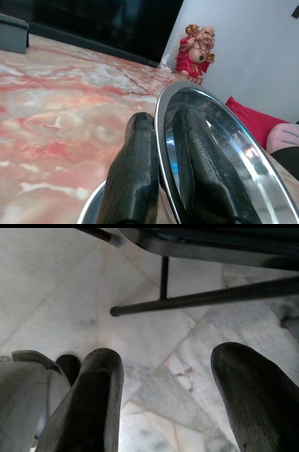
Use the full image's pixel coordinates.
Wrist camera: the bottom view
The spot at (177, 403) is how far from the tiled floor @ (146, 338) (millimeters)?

Around 183 millimeters.

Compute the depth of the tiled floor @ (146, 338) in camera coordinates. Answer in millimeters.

Approximately 644 millimeters.

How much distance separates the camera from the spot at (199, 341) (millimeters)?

About 662 millimeters from the camera.

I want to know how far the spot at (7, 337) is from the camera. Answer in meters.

About 0.596 meters from the camera.

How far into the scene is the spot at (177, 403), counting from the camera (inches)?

About 25.9 inches from the camera.

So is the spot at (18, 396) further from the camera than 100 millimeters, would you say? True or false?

True

